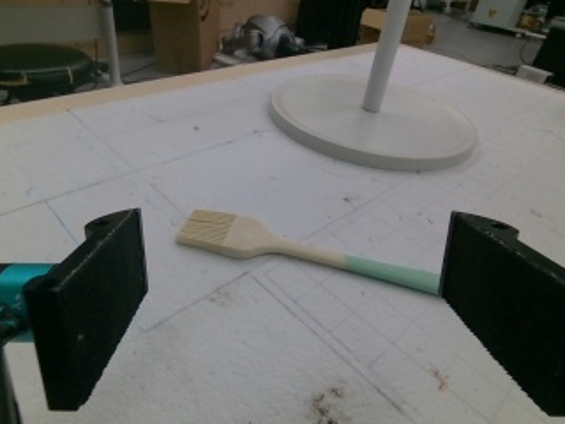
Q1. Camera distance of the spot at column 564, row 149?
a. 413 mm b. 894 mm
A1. a

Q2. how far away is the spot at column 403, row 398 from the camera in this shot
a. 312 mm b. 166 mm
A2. b

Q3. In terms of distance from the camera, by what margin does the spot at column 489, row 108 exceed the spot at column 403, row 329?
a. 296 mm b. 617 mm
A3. a

